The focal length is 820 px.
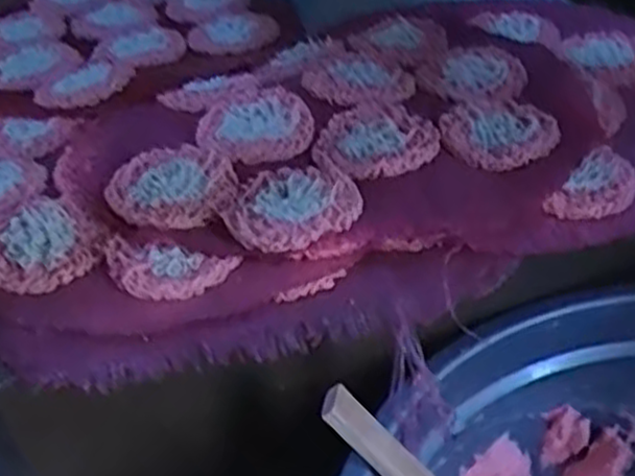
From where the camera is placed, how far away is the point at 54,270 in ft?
1.518

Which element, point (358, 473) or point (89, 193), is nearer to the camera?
point (358, 473)

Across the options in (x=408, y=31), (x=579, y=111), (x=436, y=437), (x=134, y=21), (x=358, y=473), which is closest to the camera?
(x=358, y=473)

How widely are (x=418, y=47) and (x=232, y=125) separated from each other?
182mm

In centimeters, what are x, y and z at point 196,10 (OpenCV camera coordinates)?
(-11.1, -20.9, 75.3)

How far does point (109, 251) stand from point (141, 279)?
34mm

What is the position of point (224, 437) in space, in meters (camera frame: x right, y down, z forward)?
(-0.057, 0.122, 0.501)

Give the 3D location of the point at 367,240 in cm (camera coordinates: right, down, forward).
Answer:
(2.8, 0.1, 46.4)

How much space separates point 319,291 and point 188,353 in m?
0.080

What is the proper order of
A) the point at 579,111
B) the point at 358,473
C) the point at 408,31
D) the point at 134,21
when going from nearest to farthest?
1. the point at 358,473
2. the point at 579,111
3. the point at 408,31
4. the point at 134,21

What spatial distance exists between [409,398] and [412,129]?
17.3 cm

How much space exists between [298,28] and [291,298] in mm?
329

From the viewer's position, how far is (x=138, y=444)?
467mm

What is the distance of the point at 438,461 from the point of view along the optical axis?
19.79 inches

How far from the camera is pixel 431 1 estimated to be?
72.6cm

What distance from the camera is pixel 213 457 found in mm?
512

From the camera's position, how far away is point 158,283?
1.477 feet

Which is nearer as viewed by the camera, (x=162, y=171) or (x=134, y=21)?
(x=162, y=171)

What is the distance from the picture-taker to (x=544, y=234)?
472 millimetres

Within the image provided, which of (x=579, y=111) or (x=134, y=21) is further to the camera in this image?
(x=134, y=21)

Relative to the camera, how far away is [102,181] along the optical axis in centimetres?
51.5

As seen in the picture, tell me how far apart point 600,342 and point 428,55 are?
24.8cm

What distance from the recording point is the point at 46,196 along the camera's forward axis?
52.4 cm
